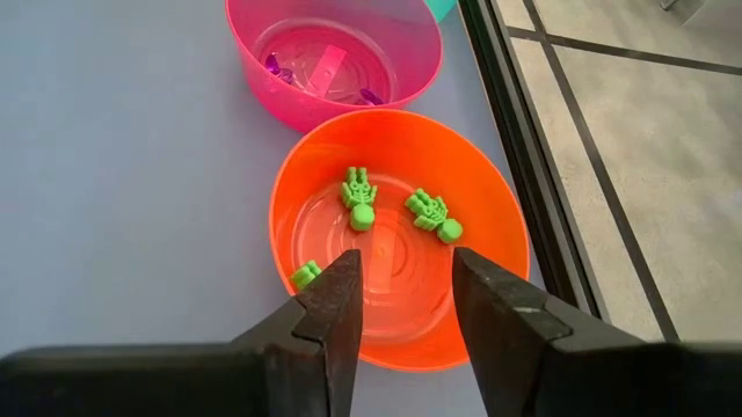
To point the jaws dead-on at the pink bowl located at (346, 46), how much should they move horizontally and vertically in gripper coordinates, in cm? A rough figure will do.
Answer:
3 centimeters to the left and 7 centimeters up
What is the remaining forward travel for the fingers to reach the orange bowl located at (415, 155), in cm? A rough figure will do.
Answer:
about 10 centimeters
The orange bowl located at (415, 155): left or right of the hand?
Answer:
right
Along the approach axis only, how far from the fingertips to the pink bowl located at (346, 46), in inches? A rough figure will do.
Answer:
about 7 inches
